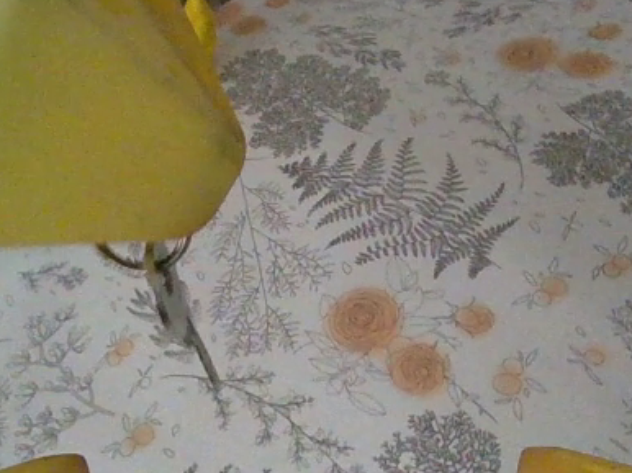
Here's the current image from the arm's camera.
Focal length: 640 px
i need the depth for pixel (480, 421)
29.4 cm
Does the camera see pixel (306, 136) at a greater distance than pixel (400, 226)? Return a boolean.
true
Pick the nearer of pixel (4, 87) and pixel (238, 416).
pixel (4, 87)
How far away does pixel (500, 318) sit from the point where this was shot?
32.6 cm
